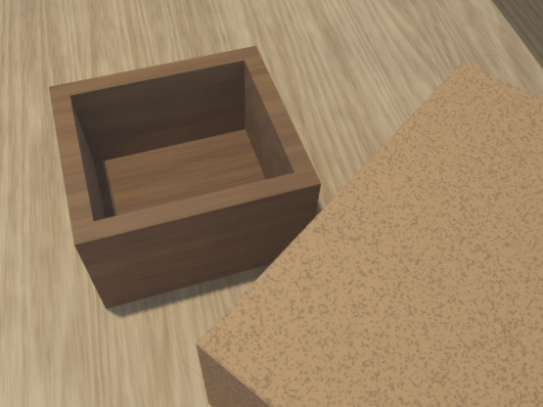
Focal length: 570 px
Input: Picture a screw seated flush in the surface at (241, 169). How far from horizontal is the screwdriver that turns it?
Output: 90 degrees
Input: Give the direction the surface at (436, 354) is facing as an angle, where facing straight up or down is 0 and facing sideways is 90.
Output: 0 degrees
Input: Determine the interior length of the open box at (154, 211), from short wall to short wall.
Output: 87 millimetres
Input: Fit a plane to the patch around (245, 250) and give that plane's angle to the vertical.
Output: 0 degrees
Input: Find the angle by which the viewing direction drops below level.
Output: 54 degrees
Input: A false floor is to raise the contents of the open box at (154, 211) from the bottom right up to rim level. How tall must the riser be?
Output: 50 millimetres
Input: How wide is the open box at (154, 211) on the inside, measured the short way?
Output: 75 millimetres
